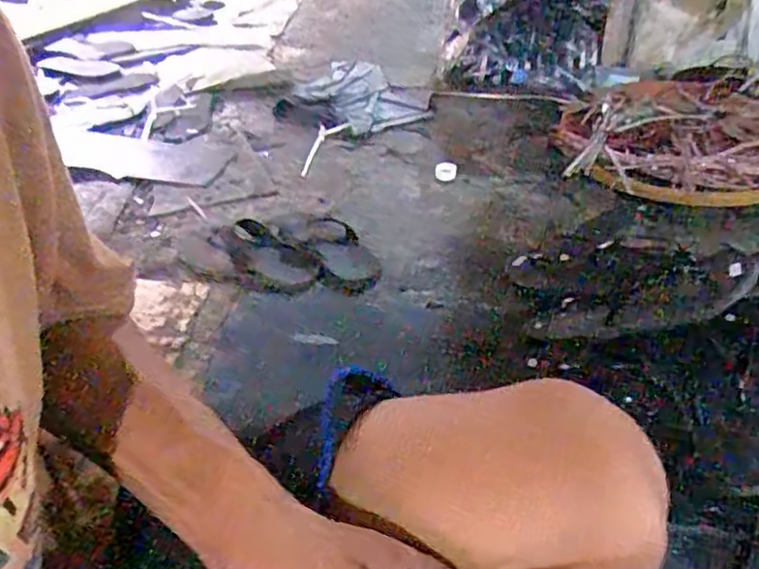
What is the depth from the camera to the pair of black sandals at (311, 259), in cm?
110.8
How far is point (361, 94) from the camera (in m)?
1.57
